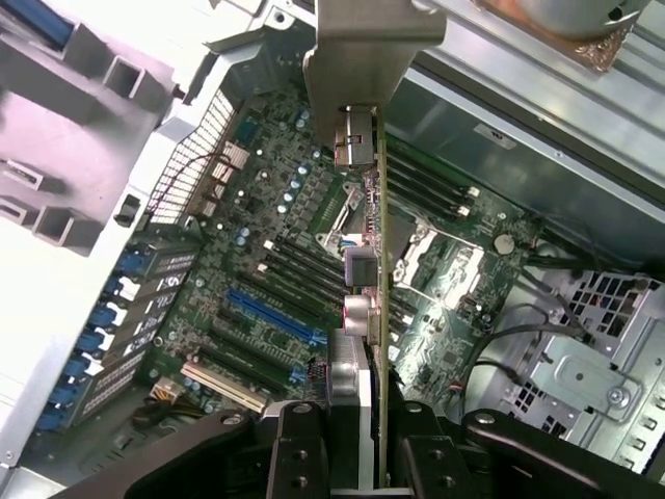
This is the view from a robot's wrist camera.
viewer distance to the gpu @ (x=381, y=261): 12.5 centimeters
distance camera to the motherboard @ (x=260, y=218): 39.3 centimeters
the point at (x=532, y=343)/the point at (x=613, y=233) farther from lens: the point at (x=532, y=343)
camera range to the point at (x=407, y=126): 35.2 centimeters
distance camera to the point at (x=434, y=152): 38.2 centimeters
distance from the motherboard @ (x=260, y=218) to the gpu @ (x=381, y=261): 28.2 centimeters
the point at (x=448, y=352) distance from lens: 39.9 centimeters
